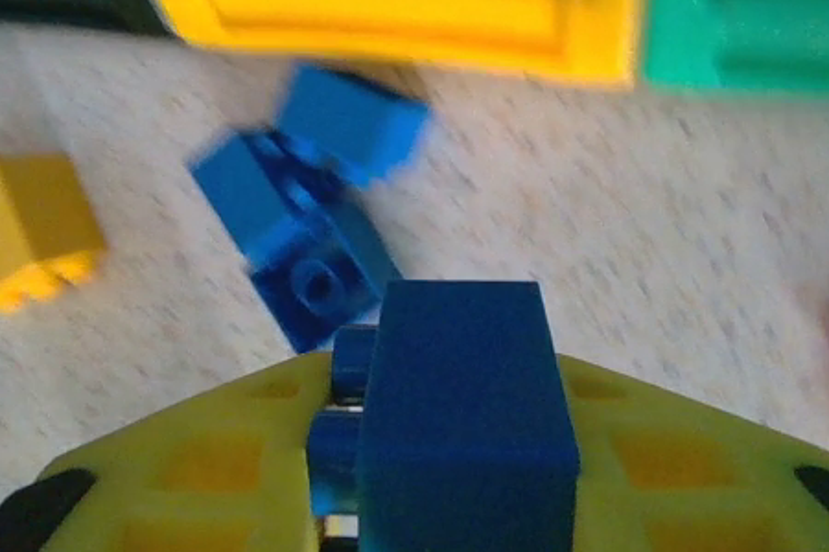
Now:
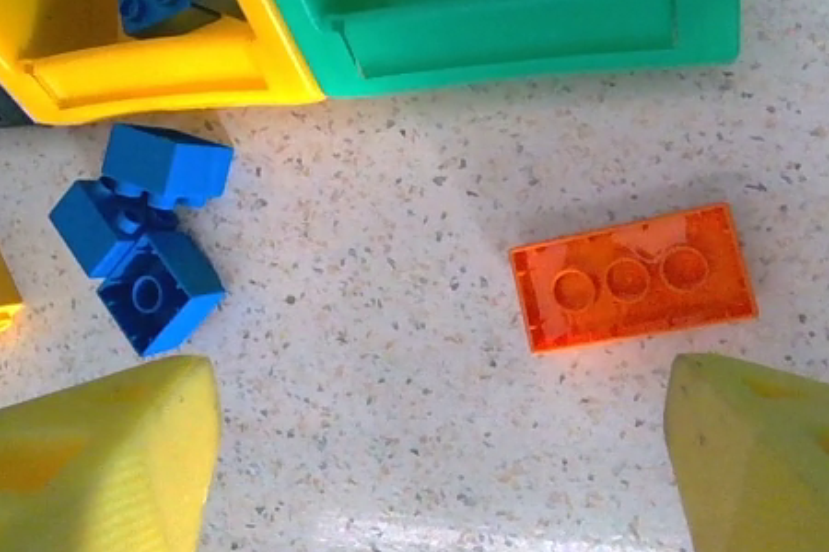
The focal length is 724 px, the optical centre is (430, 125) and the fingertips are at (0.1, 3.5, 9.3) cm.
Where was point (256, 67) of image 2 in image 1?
[560, 28]
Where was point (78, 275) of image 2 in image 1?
[189, 227]
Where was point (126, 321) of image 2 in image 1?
[283, 311]
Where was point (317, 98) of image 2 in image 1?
[624, 80]
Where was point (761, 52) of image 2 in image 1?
out of view
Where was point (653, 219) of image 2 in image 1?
out of view
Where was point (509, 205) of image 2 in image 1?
[821, 243]
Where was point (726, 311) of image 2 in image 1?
out of view
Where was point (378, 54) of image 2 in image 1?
[756, 44]
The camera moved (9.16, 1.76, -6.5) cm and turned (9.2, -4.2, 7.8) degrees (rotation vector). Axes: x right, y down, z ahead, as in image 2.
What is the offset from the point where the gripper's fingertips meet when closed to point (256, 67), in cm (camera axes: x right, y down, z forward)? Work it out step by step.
Match in image 1: (560, 28)
Lens distortion: small
With the camera's turn undone = (560, 28) rotated by (-9.2, 4.2, -7.8) degrees = (607, 124)
Parallax in x = 607 − 256 = 351 px
Pixels from centre = 607 − 430 = 177 px
Depth = (focal length × move right − pixels from centre × move ahead) / parallax = (724 × 9.16 − 177 × (-6.5)) / 351 = (6631.84 − (-1150.5)) / 351 = 7782.34 / 351 = 22.2 cm
Right of the camera = (x − centre x) × depth / focal length = (256 − 430) × 22.2 / 724 = -5.3 cm
Down from the camera = (y − centre y) × depth / focal length = (67 − 125) × 22.2 / 724 = -1.8 cm
From the fingertips = (right, down, depth) − fingertips = (-5.3, -1.8, 22.2) − (0.1, 3.5, 9.3) = (-5.4, -5.3, 12.9) cm
If I closed now, would that point be between the fingertips? no
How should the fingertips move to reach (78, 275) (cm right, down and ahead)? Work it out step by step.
Match in image 1: (189, 227)
Lens distortion: small
With the camera's turn undone = (189, 227) rotated by (-9.2, 4.2, -7.8) degrees = (263, 375)
Parallax in x = 263 − 78 = 185 px
Pixels from centre = 263 − 430 = -167 px
Depth = (focal length × move right − pixels from centre × move ahead) / parallax = (724 × 9.16 − (-167) × (-6.5)) / 185 = (6631.84 − 1085.5) / 185 = 5546.34 / 185 = 30.0 cm
Right of the camera ≈ -14.7 cm
Down from the camera ≈ 6.3 cm
From the fingertips = (right, down, depth) − fingertips = (-14.7, 6.3, 30.0) − (0.1, 3.5, 9.3) = (-14.8, 2.8, 20.7) cm
If I closed now, would that point be between the fingertips? no
